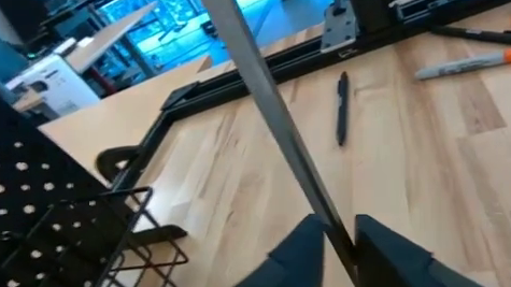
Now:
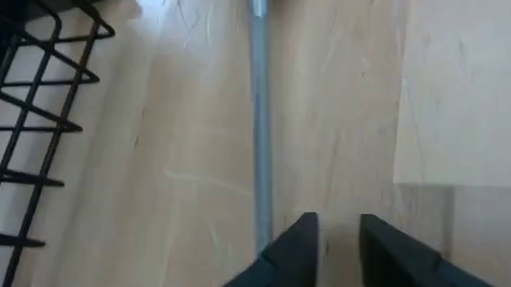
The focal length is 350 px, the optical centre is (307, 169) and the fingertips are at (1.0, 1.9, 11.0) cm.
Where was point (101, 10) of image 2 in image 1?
[179, 244]
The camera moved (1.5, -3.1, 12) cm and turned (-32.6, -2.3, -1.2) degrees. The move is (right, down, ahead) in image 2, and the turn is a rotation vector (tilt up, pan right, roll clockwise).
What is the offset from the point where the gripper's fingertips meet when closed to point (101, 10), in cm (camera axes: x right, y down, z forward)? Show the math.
In image 1: (179, 244)
Lens distortion: small
Corrected for the turn = (179, 244) rotated by (32.6, 2.3, 1.2) degrees = (190, 36)
Disparity in x = 190 - 101 = 89 px
Pixels from centre = 190 - 307 = -117 px
Depth = (focal length · move right - pixels from centre · move ahead) / disparity = (350 · 1.5 - (-117) · 12) / 89 = (525 - (-1404)) / 89 = 1929 / 89 = 21.7 cm
Right of the camera ≈ -13.0 cm
Down from the camera ≈ -10.0 cm
From the fingertips = (right, down, depth) - fingertips = (-13.0, -10.0, 21.7) - (1.0, 1.9, 11.0) = (-14.0, -11.9, 10.7) cm
Would the fingertips close on that exact spot? no
